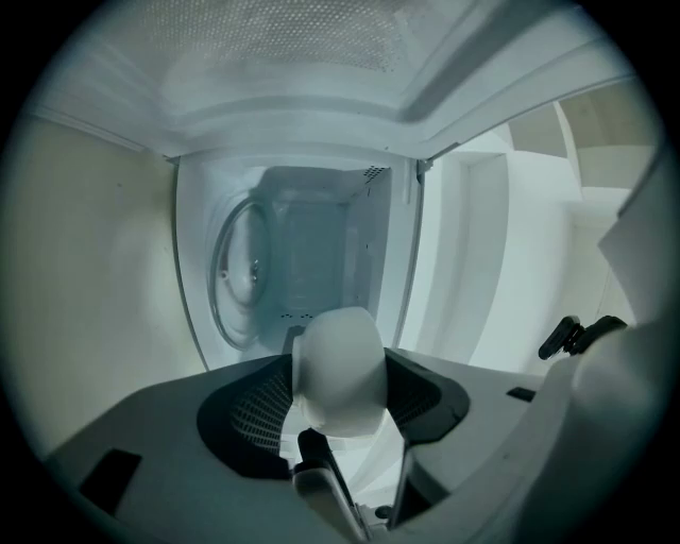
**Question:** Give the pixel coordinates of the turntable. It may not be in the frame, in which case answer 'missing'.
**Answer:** x=243, y=275

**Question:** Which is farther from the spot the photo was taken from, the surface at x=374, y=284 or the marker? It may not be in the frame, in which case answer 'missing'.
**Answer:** missing

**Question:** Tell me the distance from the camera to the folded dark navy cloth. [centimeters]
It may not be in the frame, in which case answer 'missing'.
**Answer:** missing

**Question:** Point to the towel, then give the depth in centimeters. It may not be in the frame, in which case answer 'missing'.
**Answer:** missing

